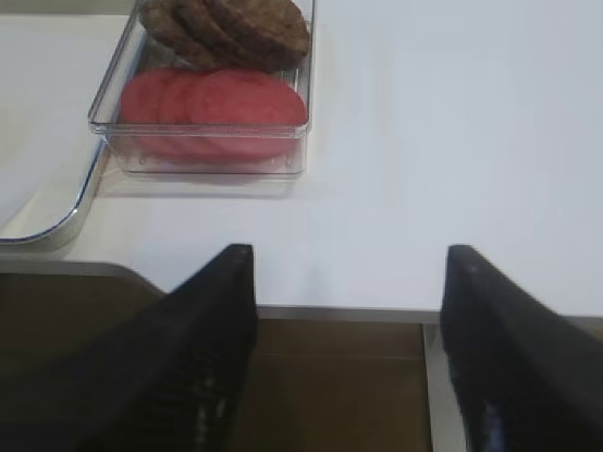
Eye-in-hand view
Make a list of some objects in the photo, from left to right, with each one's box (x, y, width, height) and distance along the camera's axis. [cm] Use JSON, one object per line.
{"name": "red raw meat patty", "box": [121, 69, 59, 88], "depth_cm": 36.1}
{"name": "red raw meat patty", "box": [186, 69, 121, 92], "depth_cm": 36.9}

